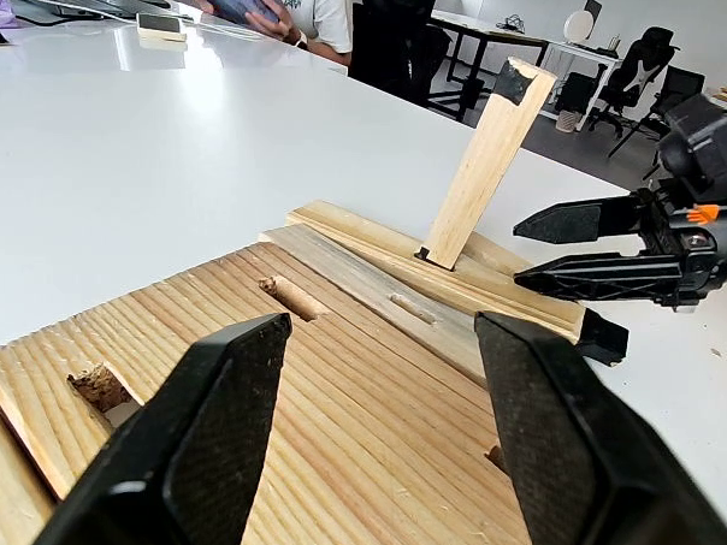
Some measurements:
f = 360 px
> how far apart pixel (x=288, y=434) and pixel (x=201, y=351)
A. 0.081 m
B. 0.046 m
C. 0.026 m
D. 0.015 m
A
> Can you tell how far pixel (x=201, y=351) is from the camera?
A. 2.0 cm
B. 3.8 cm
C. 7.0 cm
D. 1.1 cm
C
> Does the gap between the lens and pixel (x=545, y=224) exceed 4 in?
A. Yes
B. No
A
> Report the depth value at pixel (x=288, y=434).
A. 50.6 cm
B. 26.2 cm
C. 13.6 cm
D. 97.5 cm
C
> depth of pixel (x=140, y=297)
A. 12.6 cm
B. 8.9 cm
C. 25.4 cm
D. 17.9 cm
D
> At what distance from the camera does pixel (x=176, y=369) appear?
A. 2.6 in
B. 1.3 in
A
